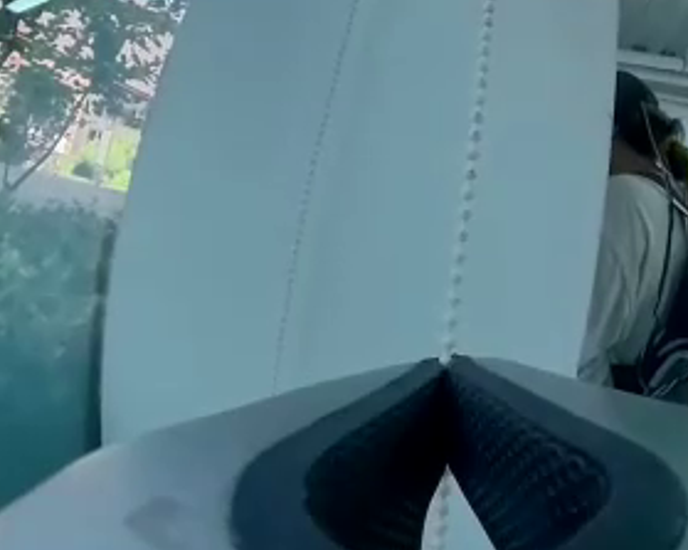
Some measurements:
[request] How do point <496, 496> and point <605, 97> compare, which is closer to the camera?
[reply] Point <496, 496>.
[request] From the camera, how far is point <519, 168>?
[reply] 21 cm.
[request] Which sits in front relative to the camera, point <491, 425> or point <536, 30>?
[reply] Point <491, 425>.
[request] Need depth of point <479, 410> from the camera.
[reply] 9 cm.
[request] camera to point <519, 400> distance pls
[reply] 8 cm.
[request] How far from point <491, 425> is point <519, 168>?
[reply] 18 cm.
